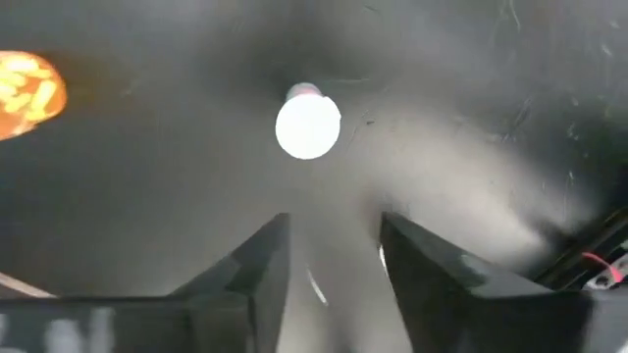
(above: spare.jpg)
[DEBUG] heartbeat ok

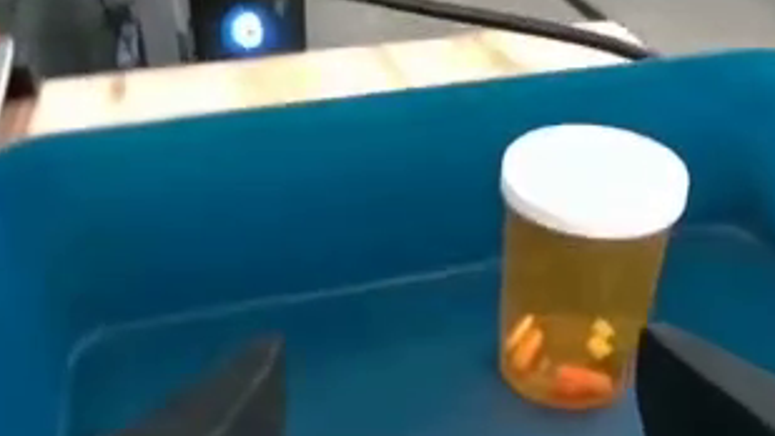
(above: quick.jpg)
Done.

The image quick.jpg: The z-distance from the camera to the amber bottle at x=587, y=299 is 204 millimeters.
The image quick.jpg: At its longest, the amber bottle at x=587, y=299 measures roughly 77 millimeters.
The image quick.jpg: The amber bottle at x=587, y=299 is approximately 39 millimeters in width.
